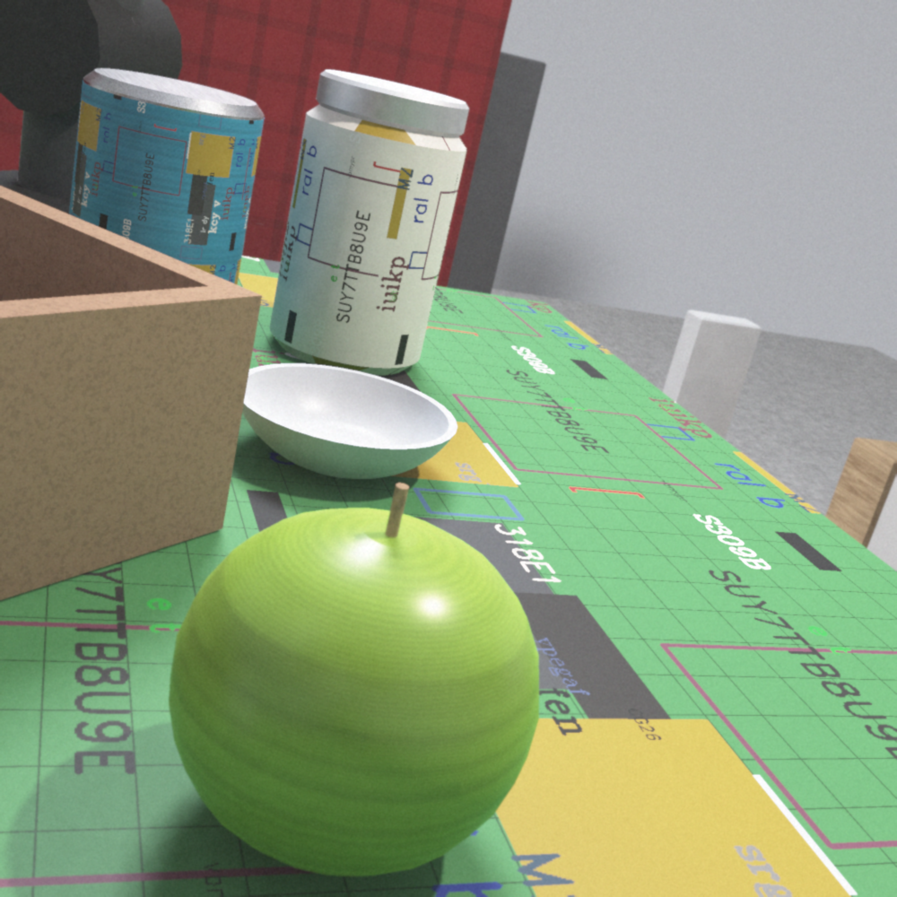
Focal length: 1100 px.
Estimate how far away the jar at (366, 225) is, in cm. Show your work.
Physical span ≈ 7.3 cm
Edge pixels: (289, 210), (445, 241)
Span in the image = √((445 − 289)² + (241 − 210)²) = 159 px
Depth = focal length × physical span ÷ span in the image = 1100 × 7.3 ÷ 159 = 50.5 cm
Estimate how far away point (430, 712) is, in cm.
18.7
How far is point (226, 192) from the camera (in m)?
0.454
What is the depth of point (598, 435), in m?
0.516
